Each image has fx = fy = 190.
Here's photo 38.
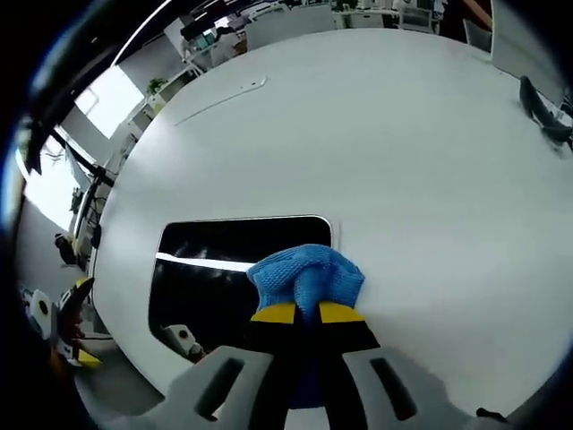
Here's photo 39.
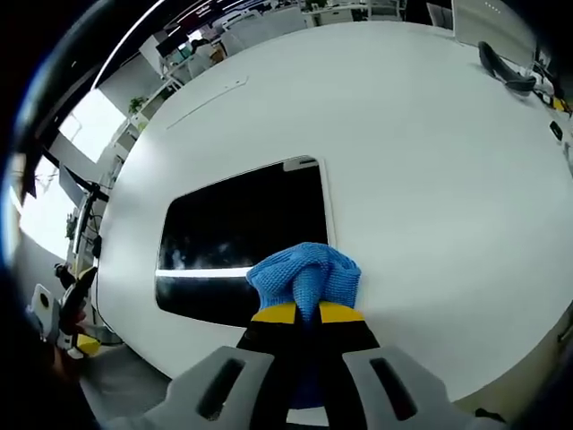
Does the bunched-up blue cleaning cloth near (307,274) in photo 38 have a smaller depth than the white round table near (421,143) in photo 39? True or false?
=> True.
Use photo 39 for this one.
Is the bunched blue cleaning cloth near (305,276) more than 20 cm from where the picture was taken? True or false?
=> False.
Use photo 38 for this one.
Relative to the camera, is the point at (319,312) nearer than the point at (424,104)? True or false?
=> True.
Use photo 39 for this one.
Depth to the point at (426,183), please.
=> 14.1 cm.
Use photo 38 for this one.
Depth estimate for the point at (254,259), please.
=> 15.9 cm.
